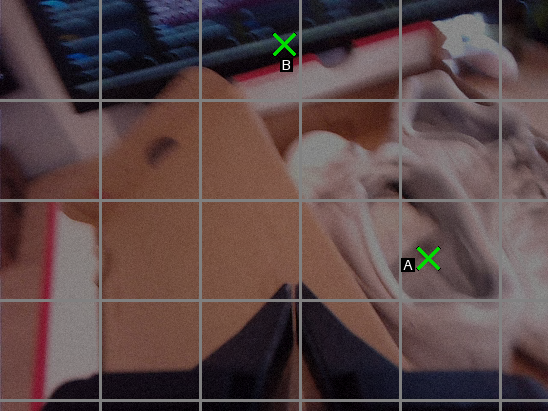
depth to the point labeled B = 39.0 centimeters
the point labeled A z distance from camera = 28.1 centimeters
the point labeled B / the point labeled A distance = 25.2 centimeters
